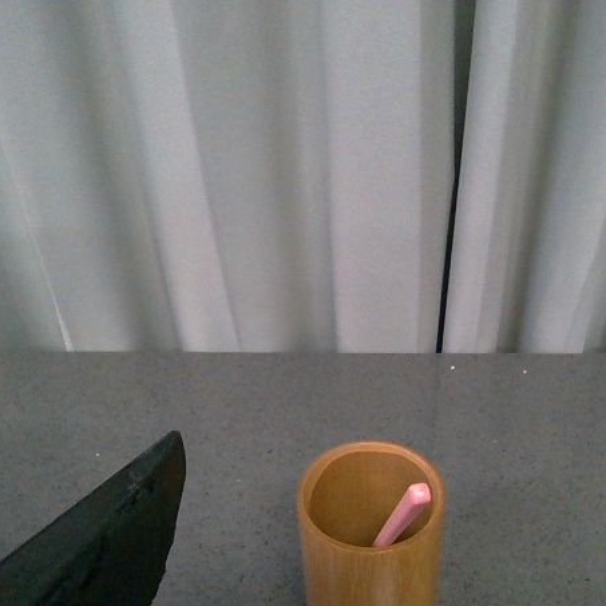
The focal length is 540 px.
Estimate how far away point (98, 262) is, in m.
0.608
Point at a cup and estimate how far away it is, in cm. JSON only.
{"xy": [371, 594], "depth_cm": 26.7}
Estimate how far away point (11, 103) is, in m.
0.506
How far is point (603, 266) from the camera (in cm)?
60.0
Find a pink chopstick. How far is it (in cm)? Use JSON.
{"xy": [419, 495], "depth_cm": 19.8}
